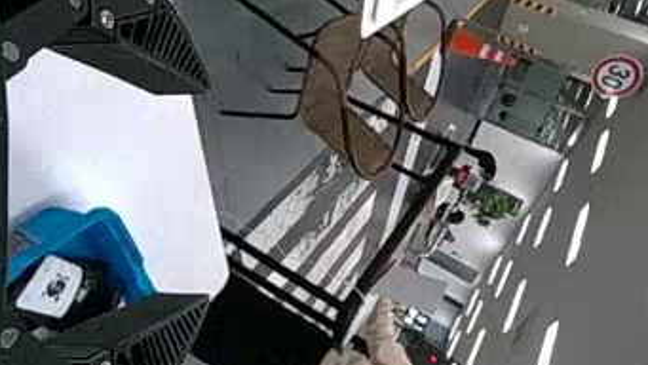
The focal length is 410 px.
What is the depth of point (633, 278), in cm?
396.1
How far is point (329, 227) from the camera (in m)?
4.094
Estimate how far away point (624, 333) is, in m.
3.609
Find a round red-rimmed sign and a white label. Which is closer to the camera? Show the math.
Round red-rimmed sign: pixel (618, 75), depth ≈ 417.7 cm
White label: pixel (46, 295), depth ≈ 43.7 cm
Comparison: 43.7 < 417.7
Closer: white label
